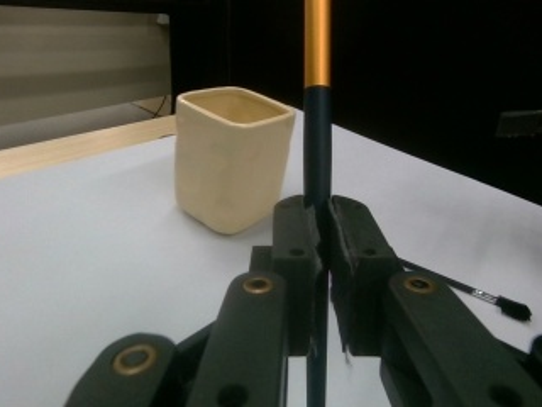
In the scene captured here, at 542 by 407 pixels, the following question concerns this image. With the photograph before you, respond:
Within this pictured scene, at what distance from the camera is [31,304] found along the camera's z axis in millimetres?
247

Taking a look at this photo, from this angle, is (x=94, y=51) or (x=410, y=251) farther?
(x=94, y=51)

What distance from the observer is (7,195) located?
338 millimetres

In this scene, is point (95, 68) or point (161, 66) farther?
point (161, 66)

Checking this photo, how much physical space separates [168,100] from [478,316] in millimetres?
1736

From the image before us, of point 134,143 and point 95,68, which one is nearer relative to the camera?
point 134,143

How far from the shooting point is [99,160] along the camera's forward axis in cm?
41.7

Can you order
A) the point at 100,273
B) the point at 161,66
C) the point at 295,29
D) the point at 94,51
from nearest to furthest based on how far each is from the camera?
the point at 100,273 < the point at 295,29 < the point at 94,51 < the point at 161,66

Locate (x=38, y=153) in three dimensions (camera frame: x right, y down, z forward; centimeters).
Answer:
(-27.9, -6.0, 44.8)

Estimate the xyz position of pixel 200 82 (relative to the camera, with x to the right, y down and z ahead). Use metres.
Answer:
(-0.280, -0.486, 1.481)

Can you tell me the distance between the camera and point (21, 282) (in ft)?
0.854

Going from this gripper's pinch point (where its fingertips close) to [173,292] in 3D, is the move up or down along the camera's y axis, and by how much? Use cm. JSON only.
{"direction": "down", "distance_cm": 5.8}

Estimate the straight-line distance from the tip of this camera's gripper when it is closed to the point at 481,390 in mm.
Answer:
72

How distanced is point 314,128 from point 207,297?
214mm

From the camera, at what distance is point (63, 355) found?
221 millimetres

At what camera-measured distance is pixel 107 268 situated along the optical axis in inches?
11.17

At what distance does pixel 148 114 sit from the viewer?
1.721 m

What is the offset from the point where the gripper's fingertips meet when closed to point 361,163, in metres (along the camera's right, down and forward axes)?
(0.119, -0.065, 0.417)

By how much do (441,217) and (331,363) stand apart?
0.866ft

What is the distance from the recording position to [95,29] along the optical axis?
142.3 centimetres

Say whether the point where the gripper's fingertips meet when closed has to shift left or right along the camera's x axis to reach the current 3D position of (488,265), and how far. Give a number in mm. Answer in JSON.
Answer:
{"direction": "right", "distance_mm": 208}

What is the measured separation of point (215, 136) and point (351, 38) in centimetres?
89.9

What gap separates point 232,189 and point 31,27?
1361mm

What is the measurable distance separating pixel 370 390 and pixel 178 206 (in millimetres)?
237

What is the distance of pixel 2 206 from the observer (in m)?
0.325

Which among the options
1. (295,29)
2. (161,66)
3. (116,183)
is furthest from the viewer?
(161,66)

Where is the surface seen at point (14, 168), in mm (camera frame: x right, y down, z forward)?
(-281, -38, 410)
